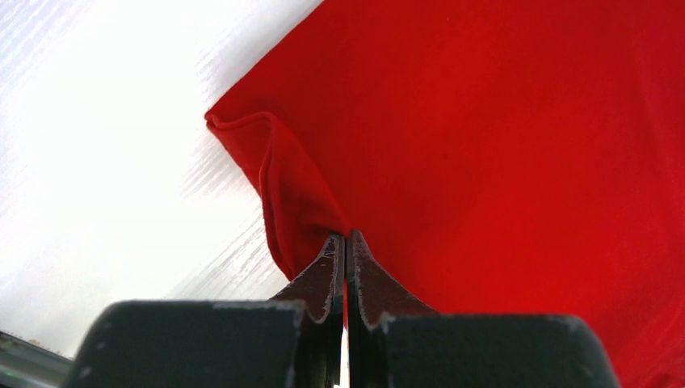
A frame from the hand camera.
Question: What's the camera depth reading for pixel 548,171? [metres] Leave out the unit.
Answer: 0.26

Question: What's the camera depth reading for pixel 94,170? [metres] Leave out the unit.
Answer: 0.17

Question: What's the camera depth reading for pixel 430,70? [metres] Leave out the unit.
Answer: 0.20

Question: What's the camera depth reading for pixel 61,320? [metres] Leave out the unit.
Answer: 0.19

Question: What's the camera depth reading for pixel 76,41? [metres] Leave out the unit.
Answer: 0.15

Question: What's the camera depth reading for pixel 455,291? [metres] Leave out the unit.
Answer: 0.27

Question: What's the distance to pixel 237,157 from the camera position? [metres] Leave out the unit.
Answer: 0.18

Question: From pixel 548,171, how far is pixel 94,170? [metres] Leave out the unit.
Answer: 0.29

